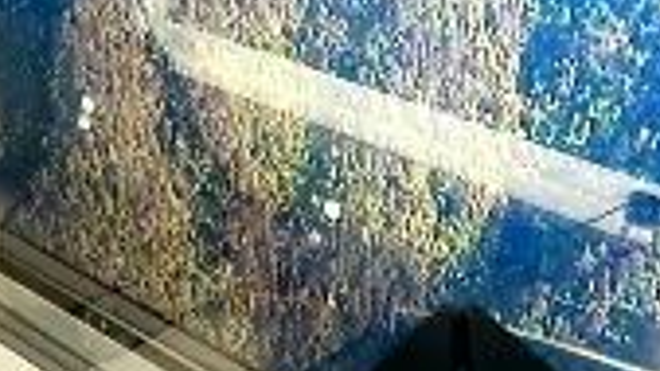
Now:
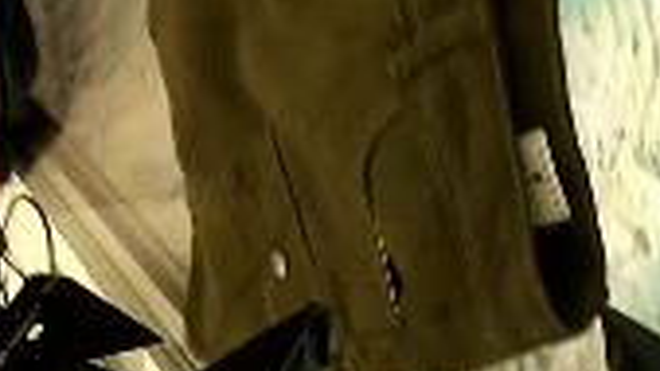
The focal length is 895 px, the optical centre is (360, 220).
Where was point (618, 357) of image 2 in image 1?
on the gripper
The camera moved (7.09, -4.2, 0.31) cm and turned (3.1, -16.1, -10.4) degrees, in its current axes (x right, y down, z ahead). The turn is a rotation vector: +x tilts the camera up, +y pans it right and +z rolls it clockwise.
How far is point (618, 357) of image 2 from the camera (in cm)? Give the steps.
Same point in image 1: it moves with the camera, so can't triangulate
Depth ≈ 15.0 cm
